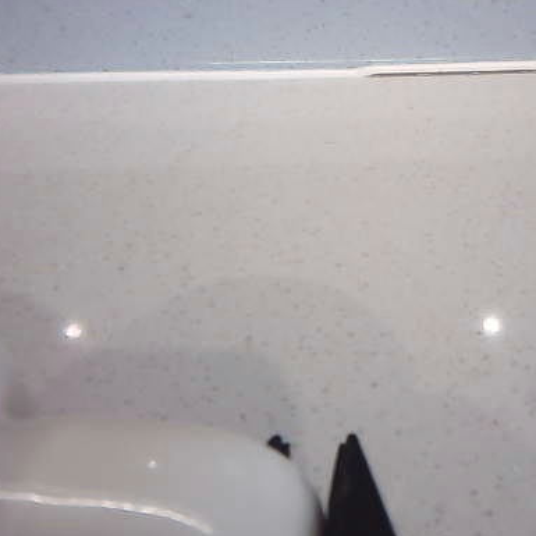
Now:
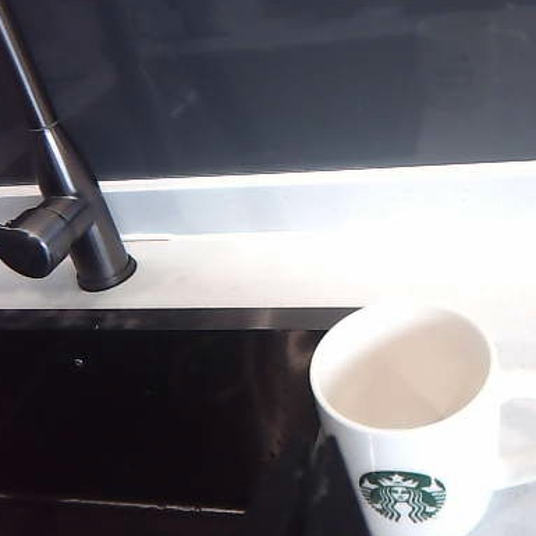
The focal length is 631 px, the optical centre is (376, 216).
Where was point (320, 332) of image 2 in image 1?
out of view
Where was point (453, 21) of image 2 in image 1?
out of view
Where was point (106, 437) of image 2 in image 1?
out of view
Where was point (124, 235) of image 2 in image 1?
out of view
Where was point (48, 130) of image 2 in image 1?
out of view
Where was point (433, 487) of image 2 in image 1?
out of view
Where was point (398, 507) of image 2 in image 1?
out of view
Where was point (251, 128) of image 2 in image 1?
out of view
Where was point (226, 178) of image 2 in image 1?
out of view
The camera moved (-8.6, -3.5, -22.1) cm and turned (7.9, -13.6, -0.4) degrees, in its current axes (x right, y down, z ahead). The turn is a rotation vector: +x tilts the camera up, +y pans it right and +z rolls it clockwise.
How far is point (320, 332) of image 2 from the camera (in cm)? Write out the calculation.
Same point in image 1: out of view, so can't triangulate
Estimated depth ≈ 44.4 cm
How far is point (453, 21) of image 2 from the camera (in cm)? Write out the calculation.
Same point in image 1: out of view, so can't triangulate
Estimated depth ≈ 46.4 cm
